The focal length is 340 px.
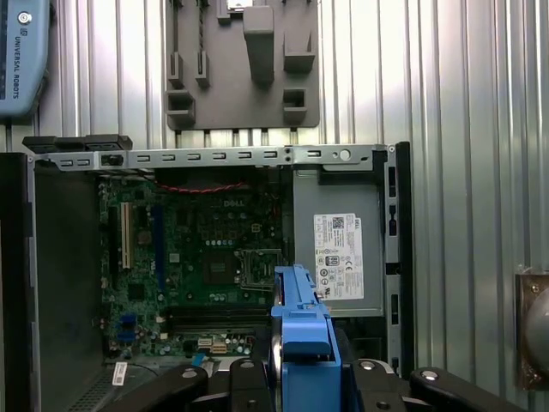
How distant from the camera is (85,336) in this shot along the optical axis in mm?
413

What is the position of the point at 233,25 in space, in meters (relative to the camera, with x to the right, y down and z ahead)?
(-0.056, -0.252, 0.459)

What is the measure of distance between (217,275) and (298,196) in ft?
0.641

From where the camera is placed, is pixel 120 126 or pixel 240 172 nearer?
pixel 240 172

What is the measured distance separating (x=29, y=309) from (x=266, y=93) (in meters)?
0.361

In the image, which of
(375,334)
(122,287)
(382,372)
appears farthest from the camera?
(122,287)

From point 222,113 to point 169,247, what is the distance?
0.194 m

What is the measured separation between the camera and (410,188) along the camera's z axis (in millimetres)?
294

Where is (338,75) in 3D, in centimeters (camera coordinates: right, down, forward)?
(8.9, -18.8, 46.9)

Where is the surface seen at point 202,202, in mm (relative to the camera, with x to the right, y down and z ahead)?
(-96, -10, 450)

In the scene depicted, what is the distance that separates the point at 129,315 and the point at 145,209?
14.2 cm

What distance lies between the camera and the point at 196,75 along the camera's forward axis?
43.9cm

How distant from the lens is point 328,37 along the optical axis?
1.539 feet

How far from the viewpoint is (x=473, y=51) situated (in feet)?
1.536

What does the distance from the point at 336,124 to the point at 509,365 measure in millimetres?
412

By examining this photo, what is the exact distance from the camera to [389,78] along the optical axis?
468 mm

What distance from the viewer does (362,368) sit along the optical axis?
0.110 metres

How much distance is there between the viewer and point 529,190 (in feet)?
1.532

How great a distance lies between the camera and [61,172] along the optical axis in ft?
1.211

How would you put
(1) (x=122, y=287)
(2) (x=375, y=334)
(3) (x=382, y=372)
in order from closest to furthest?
1. (3) (x=382, y=372)
2. (2) (x=375, y=334)
3. (1) (x=122, y=287)

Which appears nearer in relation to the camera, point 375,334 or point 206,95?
point 375,334

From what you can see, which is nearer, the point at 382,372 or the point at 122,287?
the point at 382,372

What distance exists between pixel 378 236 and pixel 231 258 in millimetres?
211
